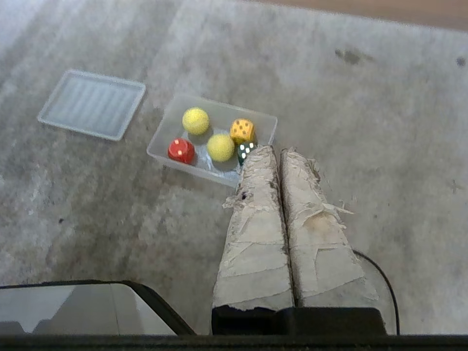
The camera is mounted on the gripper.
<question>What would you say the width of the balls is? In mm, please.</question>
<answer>68</answer>
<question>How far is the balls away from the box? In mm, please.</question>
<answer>124</answer>
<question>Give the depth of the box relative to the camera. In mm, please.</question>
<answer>767</answer>
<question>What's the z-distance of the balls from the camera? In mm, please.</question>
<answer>770</answer>
